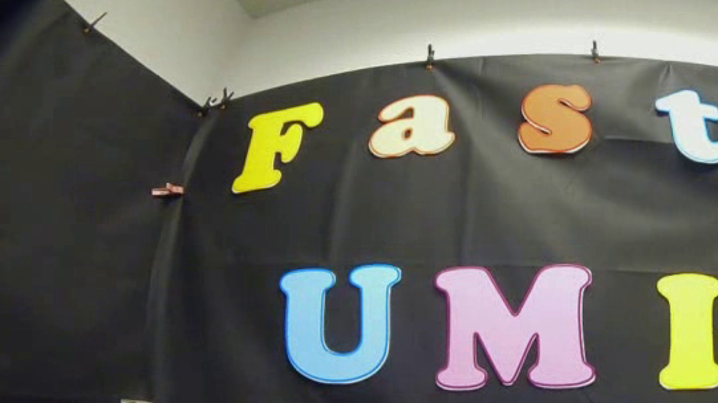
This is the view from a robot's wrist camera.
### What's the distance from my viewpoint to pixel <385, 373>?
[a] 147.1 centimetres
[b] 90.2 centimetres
b

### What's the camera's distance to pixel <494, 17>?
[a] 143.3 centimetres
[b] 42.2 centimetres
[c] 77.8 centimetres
a

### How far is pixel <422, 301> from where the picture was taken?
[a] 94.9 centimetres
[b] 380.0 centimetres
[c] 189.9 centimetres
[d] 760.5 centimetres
a

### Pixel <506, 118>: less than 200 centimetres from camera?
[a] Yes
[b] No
a

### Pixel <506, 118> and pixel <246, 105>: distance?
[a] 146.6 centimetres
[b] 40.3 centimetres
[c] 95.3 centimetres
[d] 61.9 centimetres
c

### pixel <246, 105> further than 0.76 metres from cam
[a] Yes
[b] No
a

